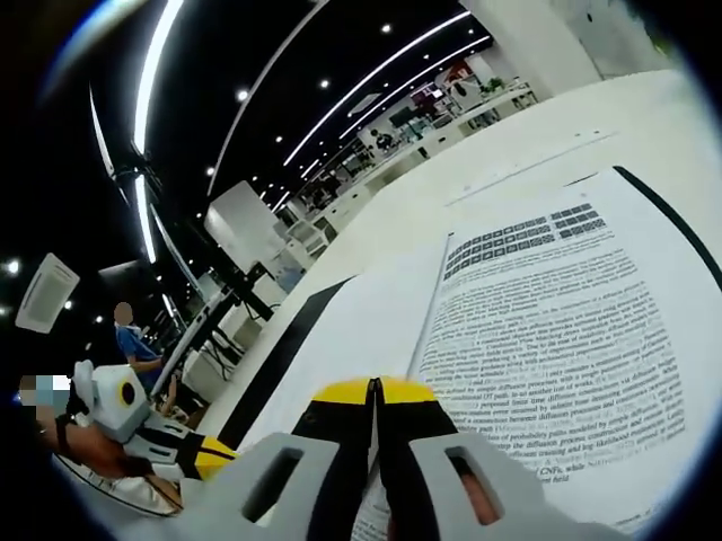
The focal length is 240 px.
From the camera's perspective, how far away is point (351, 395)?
8.5cm

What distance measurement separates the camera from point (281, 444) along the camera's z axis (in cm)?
5.1

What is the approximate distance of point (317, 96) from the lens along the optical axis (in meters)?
3.550

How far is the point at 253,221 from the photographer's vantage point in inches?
163.50

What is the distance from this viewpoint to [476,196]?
27.7 cm

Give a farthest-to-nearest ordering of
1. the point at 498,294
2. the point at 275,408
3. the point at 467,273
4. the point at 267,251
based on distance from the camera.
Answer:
the point at 267,251 → the point at 275,408 → the point at 467,273 → the point at 498,294

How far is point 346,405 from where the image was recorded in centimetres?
7.8

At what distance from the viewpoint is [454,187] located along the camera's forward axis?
366 millimetres

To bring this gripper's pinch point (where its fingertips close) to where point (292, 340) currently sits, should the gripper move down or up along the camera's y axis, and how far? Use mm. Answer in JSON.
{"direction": "down", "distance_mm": 32}

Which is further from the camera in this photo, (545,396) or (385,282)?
(385,282)

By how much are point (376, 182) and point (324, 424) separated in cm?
282.7

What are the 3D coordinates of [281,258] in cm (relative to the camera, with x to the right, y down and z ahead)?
(-156.0, -30.2, 398.7)

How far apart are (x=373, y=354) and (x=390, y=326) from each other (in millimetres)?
27

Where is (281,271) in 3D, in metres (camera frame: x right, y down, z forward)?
(-1.544, -0.083, 3.953)

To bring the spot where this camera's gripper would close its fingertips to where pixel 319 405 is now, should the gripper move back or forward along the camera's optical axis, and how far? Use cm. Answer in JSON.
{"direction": "back", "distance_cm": 4.8}

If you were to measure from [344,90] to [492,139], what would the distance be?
16.207ft

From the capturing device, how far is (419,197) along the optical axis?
1.531 ft

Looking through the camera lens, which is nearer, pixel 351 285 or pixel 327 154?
pixel 351 285

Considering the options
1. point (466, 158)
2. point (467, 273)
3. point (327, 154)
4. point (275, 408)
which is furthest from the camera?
point (327, 154)

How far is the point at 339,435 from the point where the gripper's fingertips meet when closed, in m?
0.067

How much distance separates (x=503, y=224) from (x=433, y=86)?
17.026ft

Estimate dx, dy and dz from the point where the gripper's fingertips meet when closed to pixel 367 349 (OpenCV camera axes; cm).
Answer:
(-0.6, -0.4, 5.4)

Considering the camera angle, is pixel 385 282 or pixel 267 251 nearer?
pixel 385 282

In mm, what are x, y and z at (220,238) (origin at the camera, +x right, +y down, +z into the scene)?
(-3075, -771, 4167)

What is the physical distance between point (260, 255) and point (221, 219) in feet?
3.595

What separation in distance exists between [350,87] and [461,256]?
17.452ft

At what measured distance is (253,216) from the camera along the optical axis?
4.190 m
